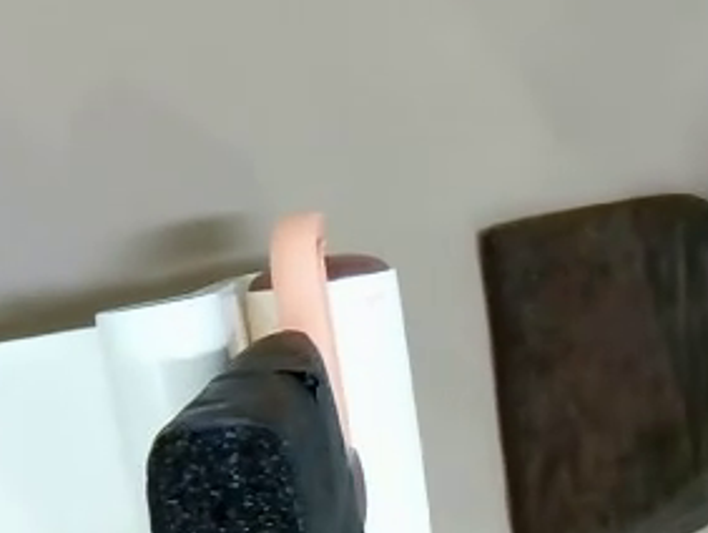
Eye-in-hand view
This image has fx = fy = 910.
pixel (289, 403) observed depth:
13 cm.
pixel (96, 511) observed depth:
19 cm.
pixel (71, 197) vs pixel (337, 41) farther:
Pixel (337, 41).
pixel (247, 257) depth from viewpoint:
29 cm.
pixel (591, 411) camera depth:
39 cm.
